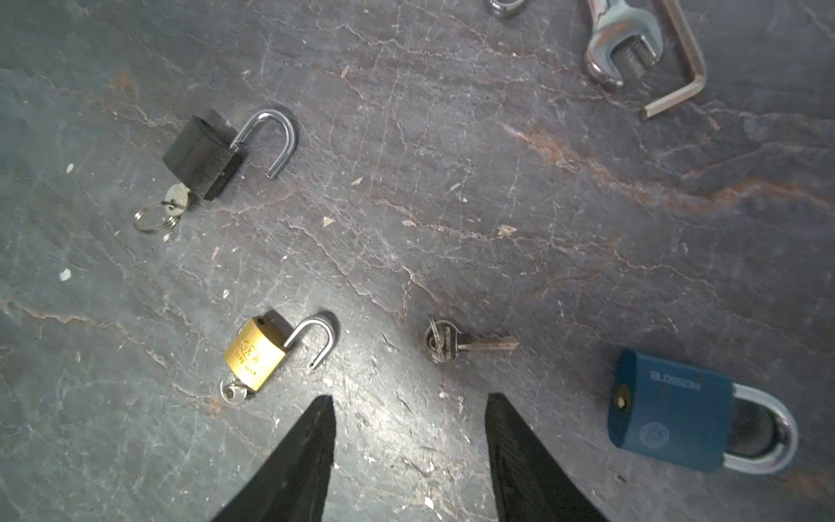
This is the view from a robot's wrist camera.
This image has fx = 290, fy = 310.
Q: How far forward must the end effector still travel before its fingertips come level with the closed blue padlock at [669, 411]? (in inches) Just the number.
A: 0.5
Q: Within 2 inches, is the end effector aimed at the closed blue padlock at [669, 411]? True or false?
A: false
